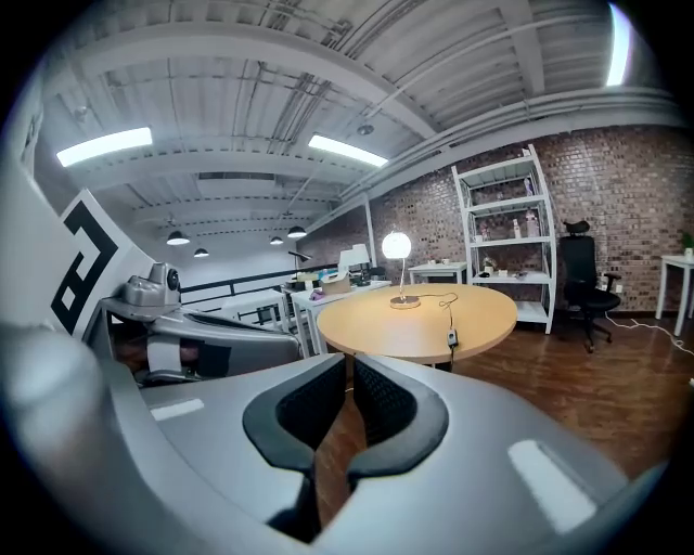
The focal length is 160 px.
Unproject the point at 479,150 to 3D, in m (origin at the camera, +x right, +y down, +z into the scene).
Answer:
(1.944, -1.824, 1.670)

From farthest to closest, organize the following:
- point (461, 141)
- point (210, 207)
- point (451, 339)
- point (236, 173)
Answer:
point (210, 207)
point (236, 173)
point (461, 141)
point (451, 339)

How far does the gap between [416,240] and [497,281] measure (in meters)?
1.663

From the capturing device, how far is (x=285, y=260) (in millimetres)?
5516

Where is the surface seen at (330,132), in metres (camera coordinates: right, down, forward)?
(-0.270, -2.146, 2.032)

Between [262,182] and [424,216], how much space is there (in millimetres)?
2987

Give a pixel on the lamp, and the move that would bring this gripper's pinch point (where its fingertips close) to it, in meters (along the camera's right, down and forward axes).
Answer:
[398,244], offset (0.225, -0.180, 0.578)

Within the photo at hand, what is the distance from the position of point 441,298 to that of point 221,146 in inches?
130.08

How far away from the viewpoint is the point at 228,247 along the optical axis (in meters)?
4.560

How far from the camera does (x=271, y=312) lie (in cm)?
222.6

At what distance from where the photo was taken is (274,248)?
531.7 cm

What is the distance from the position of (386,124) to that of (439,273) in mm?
2373

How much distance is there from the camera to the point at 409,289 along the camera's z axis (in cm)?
112.7

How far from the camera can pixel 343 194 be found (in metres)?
3.615

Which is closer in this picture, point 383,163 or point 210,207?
point 383,163

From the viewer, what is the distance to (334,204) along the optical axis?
4868 mm

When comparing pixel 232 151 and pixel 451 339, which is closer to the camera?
pixel 451 339

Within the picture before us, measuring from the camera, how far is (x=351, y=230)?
14.413 ft
